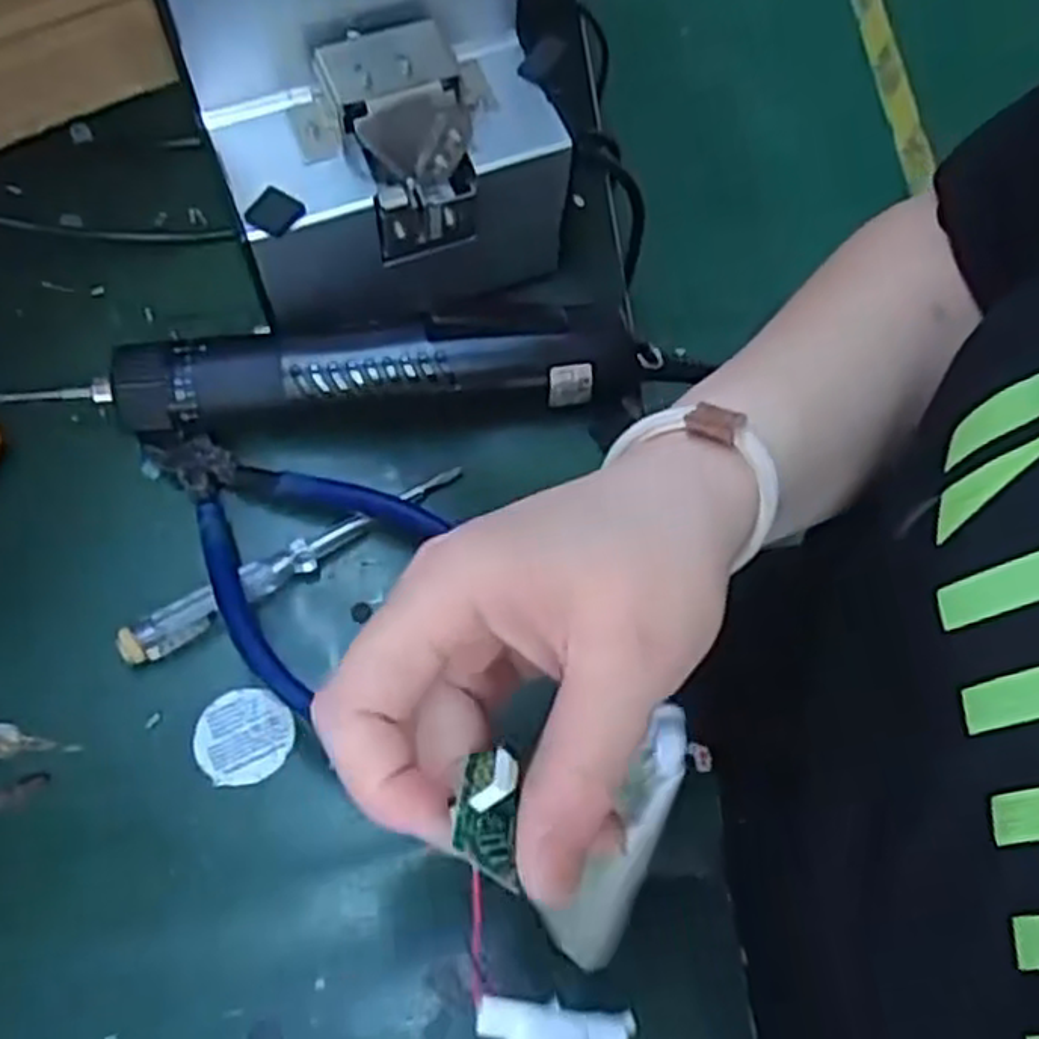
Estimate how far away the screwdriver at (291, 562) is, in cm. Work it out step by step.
Edges: (119, 653), (462, 475)
True size across the line of sight ≈ 14.6 cm
Apparent size = √((462 − 119)² + (653 − 475)²) = 386 px
Focal length ≈ 980 px
Depth = focal length × true size ÷ apparent size = 980 × 14.6 ÷ 386 = 37.1 cm
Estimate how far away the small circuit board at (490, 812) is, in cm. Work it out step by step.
Edges: (500, 747), (501, 886)
True size across the line of sight ≈ 3.2 cm
Apparent size = √((501 − 500)² + (886 − 747)²) = 139 px
Depth = focal length × true size ÷ apparent size = 980 × 3.2 ÷ 139 = 22.6 cm
